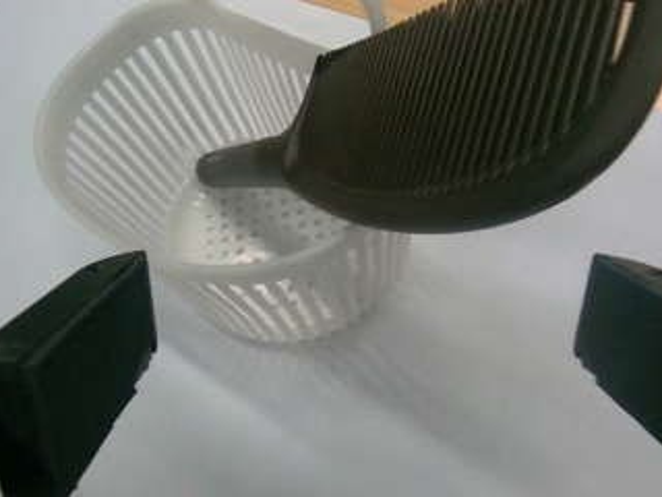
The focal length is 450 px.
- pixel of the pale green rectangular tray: can't see any pale green rectangular tray
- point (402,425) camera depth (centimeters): 18
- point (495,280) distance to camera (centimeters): 20
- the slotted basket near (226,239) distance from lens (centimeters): 23
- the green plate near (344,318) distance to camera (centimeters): no green plate in view
